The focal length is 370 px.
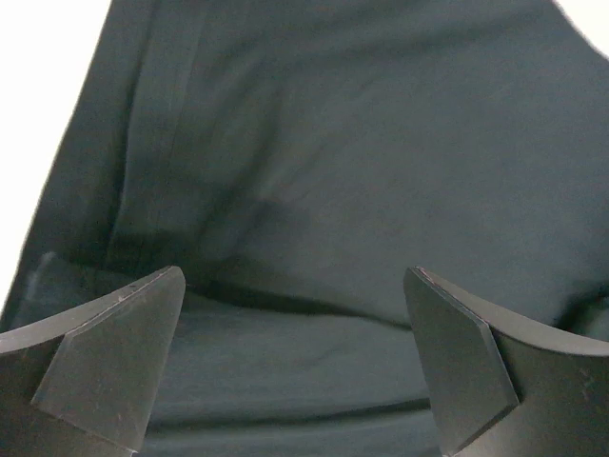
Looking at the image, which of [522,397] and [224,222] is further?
[224,222]

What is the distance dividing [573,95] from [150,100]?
0.269 m

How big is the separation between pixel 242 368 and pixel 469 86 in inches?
8.36

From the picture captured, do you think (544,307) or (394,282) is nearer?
(394,282)

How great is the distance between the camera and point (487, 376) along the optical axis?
8.2cm

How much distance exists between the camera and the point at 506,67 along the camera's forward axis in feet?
0.735

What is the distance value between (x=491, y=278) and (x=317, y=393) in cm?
15.1

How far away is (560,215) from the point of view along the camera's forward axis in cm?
28.2

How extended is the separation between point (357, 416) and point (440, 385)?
177mm

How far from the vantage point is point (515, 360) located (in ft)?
0.231

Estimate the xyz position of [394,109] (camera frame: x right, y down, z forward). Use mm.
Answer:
(50, -67, 204)

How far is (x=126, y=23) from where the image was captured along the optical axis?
0.144m

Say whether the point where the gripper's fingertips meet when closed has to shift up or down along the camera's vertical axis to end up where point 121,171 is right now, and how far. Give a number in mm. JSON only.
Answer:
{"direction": "up", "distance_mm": 43}

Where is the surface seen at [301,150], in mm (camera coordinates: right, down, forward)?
(-2, -42, 191)

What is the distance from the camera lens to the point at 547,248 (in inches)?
11.22

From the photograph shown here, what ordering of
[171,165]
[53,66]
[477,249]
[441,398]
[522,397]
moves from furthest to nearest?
[477,249]
[171,165]
[53,66]
[441,398]
[522,397]

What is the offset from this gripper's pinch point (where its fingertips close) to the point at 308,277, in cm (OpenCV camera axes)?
(0.8, 0.9, 6.4)

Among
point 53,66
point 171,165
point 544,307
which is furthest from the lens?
point 544,307

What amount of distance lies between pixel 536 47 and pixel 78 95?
0.255m

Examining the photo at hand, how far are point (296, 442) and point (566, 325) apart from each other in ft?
0.859

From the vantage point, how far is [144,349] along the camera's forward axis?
11.6 cm

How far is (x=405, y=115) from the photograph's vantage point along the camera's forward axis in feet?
0.681

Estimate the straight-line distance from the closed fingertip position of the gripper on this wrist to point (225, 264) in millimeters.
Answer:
56

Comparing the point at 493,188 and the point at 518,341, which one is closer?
the point at 518,341

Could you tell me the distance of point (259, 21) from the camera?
0.165 metres

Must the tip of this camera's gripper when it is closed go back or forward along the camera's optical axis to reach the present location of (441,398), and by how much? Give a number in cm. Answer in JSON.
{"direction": "back", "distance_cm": 3.9}

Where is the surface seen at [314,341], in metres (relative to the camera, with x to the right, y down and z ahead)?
(0.006, 0.067, 0.229)
